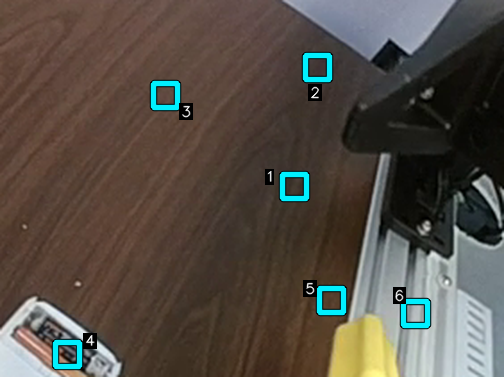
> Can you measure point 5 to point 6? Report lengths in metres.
around 0.073 m
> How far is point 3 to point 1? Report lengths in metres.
around 0.115 m
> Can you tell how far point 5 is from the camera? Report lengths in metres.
around 0.381 m
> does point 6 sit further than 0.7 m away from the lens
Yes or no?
no
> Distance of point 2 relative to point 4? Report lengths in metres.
around 0.399 m
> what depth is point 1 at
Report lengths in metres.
around 0.438 m
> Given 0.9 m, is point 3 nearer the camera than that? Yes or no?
yes
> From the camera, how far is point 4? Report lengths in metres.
around 0.258 m
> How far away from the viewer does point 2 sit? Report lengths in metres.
around 0.576 m
